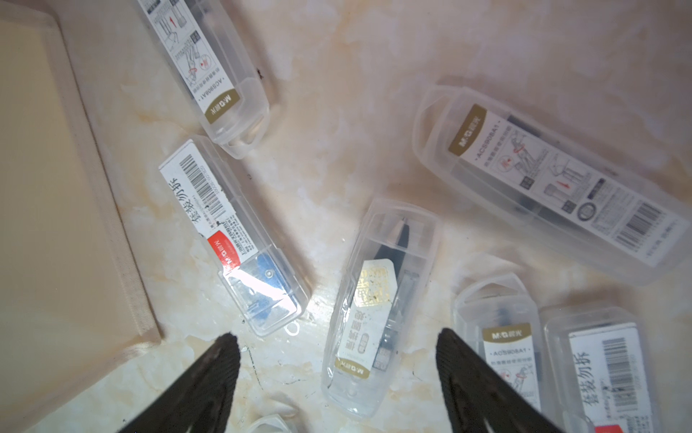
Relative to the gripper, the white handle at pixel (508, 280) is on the right.
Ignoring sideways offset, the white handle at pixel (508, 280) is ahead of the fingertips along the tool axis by 5.1 cm.
